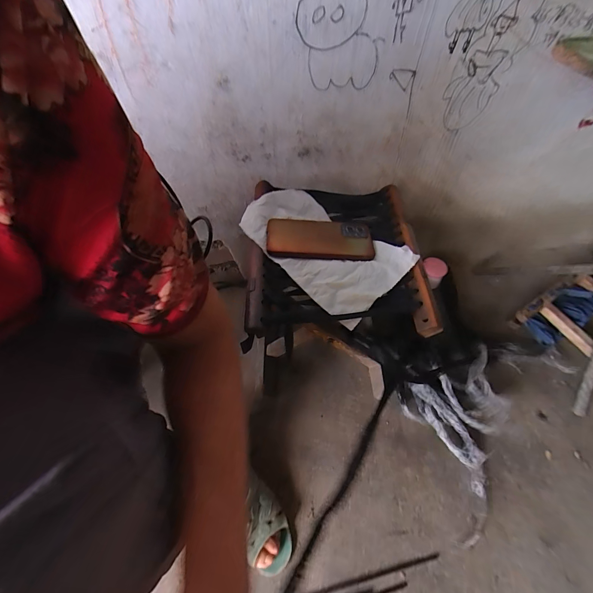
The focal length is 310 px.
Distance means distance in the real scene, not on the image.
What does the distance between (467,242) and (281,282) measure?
0.613m

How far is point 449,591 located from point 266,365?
1.465ft

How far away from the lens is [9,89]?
0.107 metres

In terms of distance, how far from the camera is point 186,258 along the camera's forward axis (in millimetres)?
232

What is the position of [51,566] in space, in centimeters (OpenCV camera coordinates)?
(-10.8, 11.9, 13.8)

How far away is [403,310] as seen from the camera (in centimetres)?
41.6

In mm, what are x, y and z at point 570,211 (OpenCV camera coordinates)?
(764, -237, 871)

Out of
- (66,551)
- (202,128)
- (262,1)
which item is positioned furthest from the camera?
(202,128)

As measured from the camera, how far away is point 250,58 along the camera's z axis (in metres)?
0.439

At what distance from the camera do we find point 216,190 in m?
0.599

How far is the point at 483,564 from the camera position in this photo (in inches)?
19.06

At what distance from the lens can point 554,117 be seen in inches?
24.16

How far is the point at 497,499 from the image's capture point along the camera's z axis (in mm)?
538

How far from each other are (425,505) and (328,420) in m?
0.207

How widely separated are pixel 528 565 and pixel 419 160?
73.1cm

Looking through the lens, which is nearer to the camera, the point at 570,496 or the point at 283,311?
the point at 283,311

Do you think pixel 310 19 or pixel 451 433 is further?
pixel 451 433

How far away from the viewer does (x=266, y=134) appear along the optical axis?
53.4 centimetres

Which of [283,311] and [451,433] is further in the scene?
[451,433]

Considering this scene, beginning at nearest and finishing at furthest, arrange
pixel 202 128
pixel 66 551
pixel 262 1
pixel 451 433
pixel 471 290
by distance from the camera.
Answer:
pixel 66 551, pixel 262 1, pixel 202 128, pixel 451 433, pixel 471 290

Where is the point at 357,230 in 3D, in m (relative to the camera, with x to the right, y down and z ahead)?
(0.098, -0.106, 0.498)

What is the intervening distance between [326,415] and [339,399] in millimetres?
42

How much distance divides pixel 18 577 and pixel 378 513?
52.5cm
